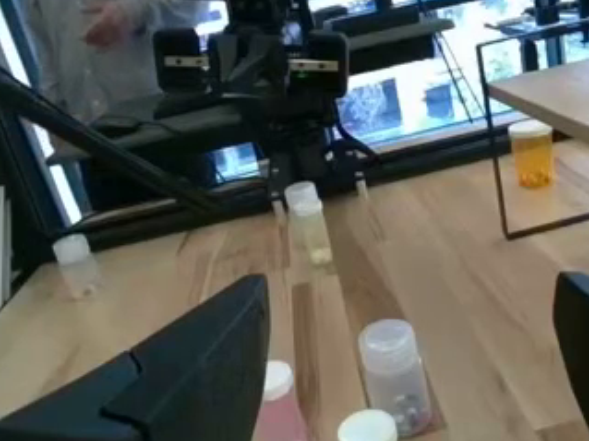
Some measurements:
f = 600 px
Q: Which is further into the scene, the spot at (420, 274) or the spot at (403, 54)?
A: Probably the spot at (403, 54).
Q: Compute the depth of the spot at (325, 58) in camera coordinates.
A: I'd say 0.595 m.
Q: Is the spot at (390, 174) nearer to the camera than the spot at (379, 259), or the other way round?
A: The spot at (379, 259) is nearer the lens.
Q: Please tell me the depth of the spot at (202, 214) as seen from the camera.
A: Somewhere near 0.768 m.
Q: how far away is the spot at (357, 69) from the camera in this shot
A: The depth is 1.055 m.
